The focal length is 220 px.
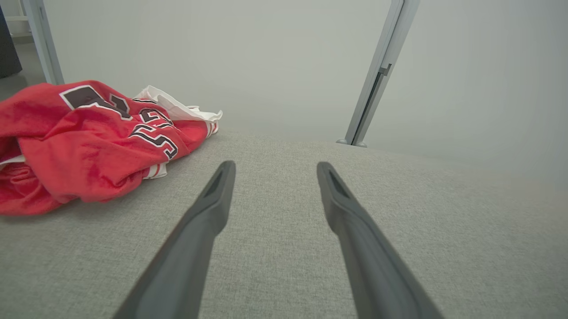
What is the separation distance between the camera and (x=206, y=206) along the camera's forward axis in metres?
0.076

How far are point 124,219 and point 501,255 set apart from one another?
416 millimetres

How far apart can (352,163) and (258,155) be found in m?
0.158

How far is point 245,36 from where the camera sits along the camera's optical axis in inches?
23.77

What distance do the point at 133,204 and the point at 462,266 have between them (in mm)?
353

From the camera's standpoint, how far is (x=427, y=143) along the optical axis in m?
0.735

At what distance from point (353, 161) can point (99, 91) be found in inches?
14.50

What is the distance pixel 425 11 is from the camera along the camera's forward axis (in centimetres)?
54.7

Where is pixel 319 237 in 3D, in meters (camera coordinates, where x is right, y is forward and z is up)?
(0.038, 0.225, -0.088)

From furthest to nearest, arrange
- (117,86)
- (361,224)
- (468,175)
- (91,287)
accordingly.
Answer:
(117,86), (468,175), (91,287), (361,224)

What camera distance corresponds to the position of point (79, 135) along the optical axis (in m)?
0.195

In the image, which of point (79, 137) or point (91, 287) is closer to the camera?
point (91, 287)

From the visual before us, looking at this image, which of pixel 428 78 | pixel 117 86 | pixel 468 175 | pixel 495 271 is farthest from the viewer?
pixel 117 86

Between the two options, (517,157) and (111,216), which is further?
(517,157)

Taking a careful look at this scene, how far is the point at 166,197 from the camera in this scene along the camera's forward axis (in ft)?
0.786

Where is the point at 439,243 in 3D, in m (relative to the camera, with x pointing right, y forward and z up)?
(0.178, 0.240, -0.102)

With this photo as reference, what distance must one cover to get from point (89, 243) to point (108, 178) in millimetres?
59

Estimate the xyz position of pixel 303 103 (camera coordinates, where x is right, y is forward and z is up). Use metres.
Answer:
(0.066, 0.693, 0.158)

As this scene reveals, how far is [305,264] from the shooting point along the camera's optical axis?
0.198 m

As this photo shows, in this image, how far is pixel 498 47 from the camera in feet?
1.875

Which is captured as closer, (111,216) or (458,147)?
(111,216)

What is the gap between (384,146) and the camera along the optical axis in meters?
0.753

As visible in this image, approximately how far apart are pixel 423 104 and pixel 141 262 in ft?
2.571
